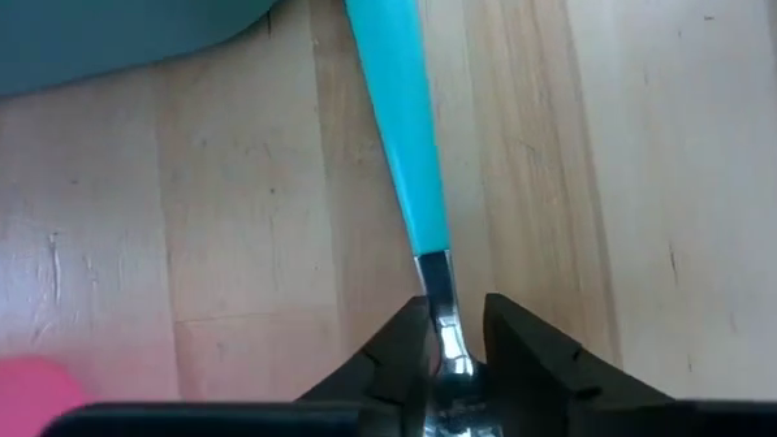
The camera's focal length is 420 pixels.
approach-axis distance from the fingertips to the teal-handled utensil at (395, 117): 0.8 cm
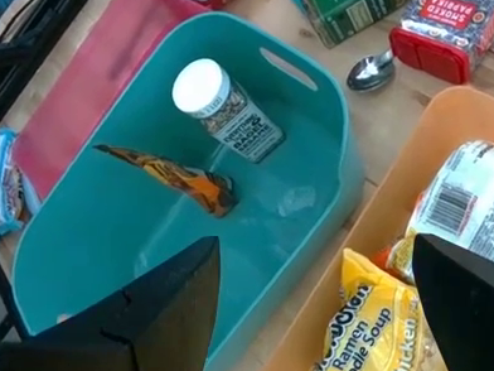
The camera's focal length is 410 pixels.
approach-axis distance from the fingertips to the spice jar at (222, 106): 21.4 cm
